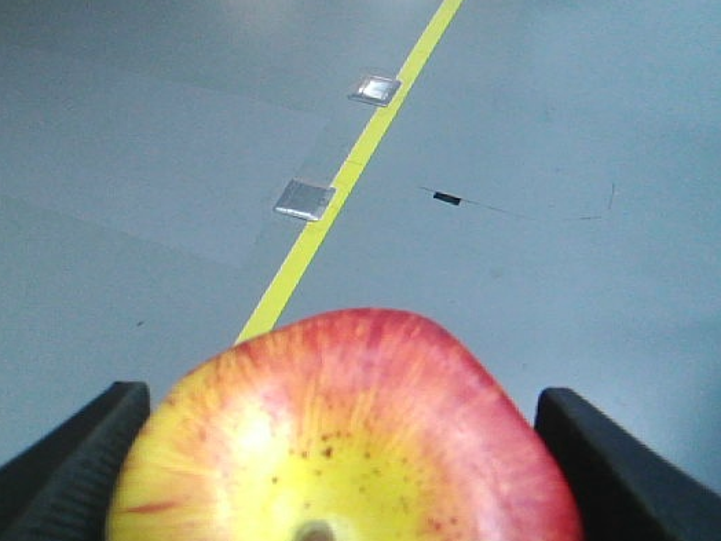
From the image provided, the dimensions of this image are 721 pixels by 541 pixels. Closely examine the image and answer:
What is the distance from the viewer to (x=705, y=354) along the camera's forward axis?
132.1 cm

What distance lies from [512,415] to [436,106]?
1774 millimetres

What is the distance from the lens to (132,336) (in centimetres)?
140.2

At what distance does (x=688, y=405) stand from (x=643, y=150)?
68.2 centimetres

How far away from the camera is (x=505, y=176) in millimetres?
1640

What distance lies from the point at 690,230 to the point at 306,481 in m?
1.590

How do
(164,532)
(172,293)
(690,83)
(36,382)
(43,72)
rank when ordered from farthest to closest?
(43,72) → (690,83) → (172,293) → (36,382) → (164,532)

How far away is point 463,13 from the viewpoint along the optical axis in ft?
6.827

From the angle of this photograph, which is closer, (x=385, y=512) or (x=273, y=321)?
(x=385, y=512)

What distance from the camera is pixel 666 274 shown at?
1.440m

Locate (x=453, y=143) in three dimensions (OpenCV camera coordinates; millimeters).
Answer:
(234, -321, 1720)

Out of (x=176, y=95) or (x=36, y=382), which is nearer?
(x=36, y=382)

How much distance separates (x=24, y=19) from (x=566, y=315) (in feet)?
6.309

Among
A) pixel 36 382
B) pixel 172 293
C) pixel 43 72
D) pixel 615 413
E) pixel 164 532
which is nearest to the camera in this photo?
pixel 164 532

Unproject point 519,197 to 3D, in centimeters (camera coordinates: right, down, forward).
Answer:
(37.0, -17.1, 159.4)

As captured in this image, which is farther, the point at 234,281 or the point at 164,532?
the point at 234,281

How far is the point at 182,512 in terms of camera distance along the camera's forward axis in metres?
0.096

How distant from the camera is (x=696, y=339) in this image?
1.343 metres

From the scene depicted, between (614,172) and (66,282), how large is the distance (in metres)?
1.284

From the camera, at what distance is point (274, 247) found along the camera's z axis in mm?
1536

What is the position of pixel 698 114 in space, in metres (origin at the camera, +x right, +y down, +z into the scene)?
(0.849, -0.393, 1.740)

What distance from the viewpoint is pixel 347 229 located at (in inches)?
61.37

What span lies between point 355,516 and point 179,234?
1.537 meters
